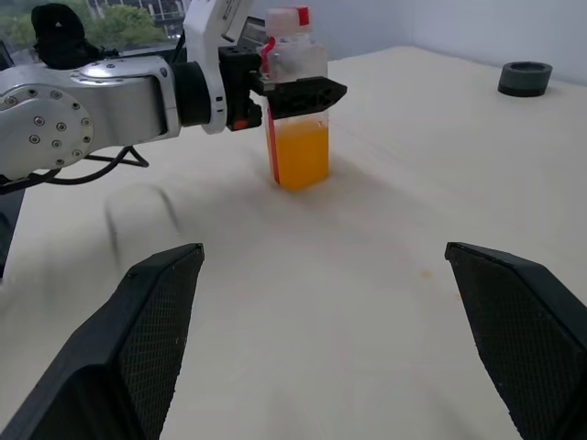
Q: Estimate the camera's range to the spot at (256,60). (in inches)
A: That's 11.9 inches.
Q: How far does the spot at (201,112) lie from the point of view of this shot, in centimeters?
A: The depth is 29.7 centimeters.
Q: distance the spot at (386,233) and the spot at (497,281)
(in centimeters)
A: Looks like 22.5 centimeters.
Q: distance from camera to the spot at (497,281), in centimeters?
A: Its depth is about 8.0 centimeters.
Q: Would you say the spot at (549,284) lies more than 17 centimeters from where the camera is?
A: no
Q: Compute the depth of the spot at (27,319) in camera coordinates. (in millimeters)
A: Around 259 millimeters.
